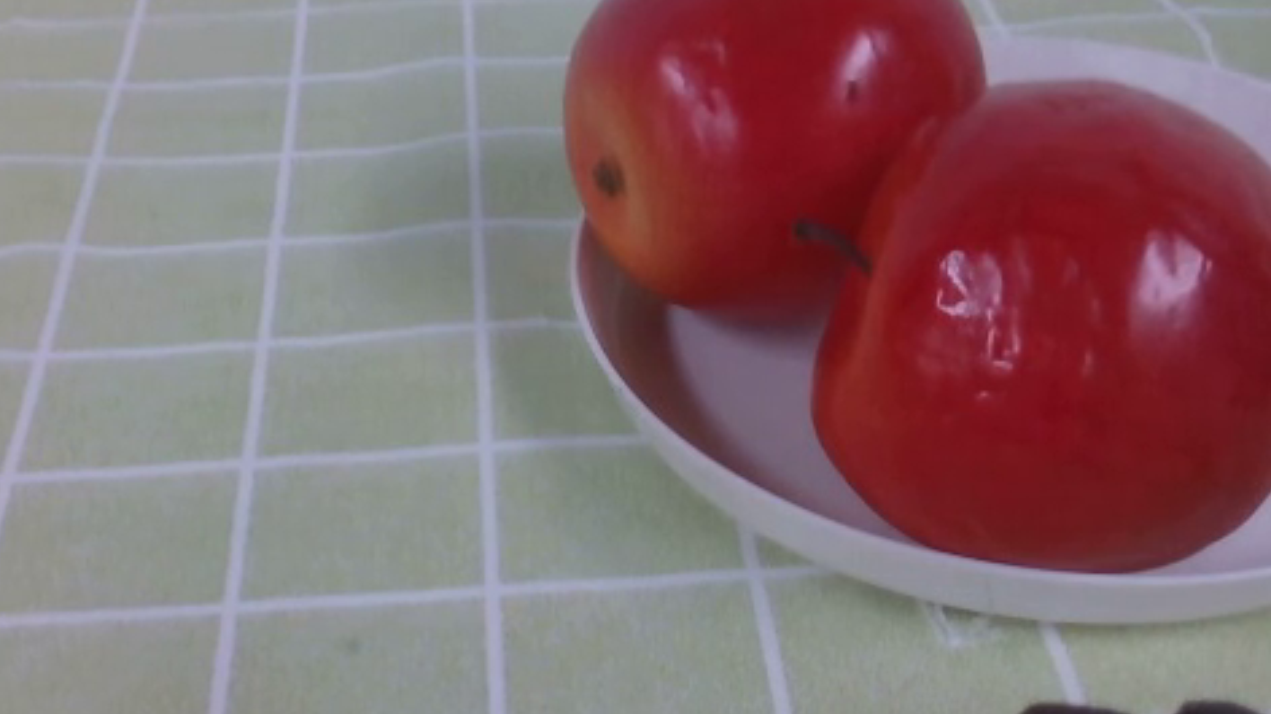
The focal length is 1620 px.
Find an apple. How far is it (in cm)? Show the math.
Location: (1075, 354)
Opposite edges: (1003, 560), (1165, 100)
Span in pixels = √((1165 − 1003)² + (560 − 100)²) = 488 px
True span ≈ 7.9 cm
Depth = focal length × true span ÷ span in pixels = 1620 × 7.9 ÷ 488 = 26.2 cm
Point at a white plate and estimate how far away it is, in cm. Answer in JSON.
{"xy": [717, 394], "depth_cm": 33.0}
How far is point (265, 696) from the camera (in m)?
0.281
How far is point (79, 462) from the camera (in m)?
0.330
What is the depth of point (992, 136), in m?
0.262
